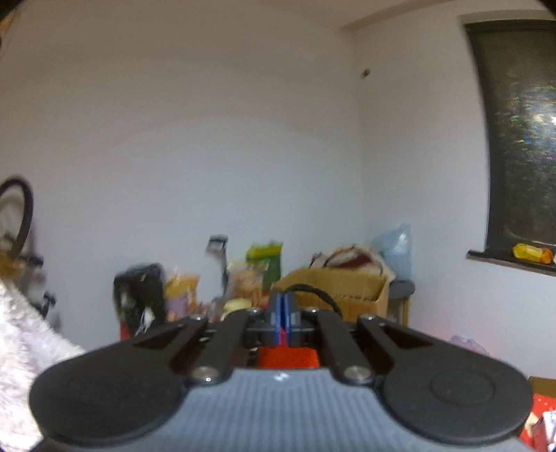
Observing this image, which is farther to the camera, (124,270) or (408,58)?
(408,58)

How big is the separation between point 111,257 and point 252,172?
0.700 meters

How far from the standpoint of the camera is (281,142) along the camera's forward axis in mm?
1199

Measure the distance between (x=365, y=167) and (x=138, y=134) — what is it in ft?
4.458

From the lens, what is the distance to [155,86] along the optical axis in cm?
80.7

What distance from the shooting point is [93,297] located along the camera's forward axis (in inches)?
30.61

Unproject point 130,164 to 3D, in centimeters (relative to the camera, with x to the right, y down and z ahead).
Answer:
(-56.0, -27.5, 80.8)

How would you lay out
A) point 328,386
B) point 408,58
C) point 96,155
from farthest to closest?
point 408,58 > point 96,155 > point 328,386

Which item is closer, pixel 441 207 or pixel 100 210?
pixel 100 210

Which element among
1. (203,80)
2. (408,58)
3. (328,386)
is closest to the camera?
(328,386)

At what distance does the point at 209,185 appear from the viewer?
3.327 feet

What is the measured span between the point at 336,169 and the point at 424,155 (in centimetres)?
53.8

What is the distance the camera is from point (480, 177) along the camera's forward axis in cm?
100.1

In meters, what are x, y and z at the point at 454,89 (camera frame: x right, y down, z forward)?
(0.971, -0.834, 1.010)

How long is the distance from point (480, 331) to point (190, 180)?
1623 mm

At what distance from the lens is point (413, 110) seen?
1.255m

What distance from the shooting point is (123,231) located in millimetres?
829

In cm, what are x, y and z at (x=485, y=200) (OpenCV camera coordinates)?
(104.5, -19.6, 99.3)

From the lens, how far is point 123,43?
67.1 centimetres

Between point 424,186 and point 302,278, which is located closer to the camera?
point 302,278

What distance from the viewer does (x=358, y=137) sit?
5.126ft

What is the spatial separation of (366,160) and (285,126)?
666mm

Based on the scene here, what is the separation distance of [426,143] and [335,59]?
0.797 m
